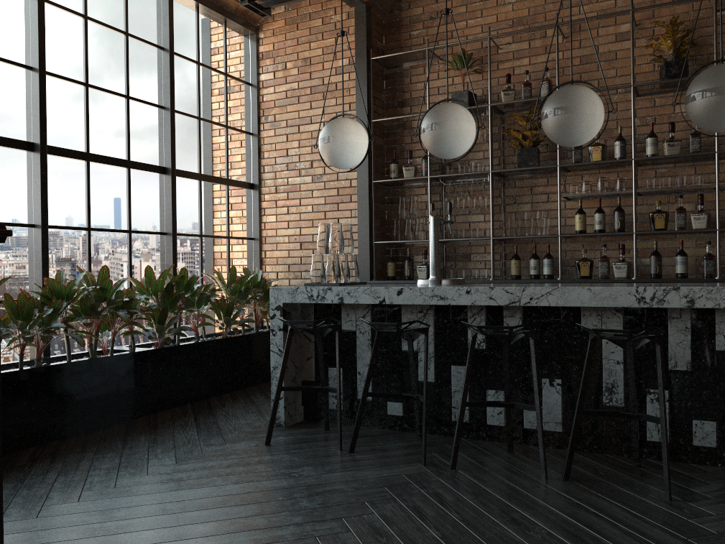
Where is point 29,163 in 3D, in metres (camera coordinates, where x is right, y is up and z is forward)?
(-2.26, 0.74, 4.33)

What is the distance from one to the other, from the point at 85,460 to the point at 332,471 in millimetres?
1354

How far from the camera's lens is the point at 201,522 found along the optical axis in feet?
8.38

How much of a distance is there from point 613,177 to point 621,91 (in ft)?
2.35

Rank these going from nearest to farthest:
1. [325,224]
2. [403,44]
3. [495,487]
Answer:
1. [495,487]
2. [325,224]
3. [403,44]

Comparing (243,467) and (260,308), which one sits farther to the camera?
(260,308)

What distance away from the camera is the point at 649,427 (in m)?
3.28

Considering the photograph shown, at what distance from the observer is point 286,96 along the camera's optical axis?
6361mm

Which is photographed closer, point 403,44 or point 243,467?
point 243,467

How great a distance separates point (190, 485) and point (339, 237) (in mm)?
1880

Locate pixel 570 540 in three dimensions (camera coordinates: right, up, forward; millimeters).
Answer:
(759, -982, 2331)

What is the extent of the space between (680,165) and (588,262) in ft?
3.44

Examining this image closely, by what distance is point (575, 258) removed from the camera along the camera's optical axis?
5.49 m

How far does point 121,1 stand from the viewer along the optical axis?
5.05m

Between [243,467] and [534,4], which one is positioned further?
[534,4]

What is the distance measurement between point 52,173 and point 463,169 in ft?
10.9

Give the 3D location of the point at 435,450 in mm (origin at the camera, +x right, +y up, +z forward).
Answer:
(401, -983, 3519)

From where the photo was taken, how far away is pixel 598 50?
5401 millimetres

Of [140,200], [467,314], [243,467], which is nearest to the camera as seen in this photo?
[243,467]

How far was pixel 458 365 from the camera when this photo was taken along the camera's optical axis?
3.77 meters

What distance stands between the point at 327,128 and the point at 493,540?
2.72 meters

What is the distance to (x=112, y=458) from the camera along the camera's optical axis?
3.44 m

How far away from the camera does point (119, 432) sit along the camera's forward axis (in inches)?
157
